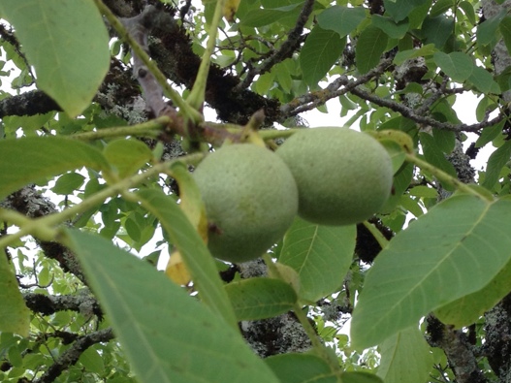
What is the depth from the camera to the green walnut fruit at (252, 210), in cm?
32.8
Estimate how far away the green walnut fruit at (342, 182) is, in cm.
36.2
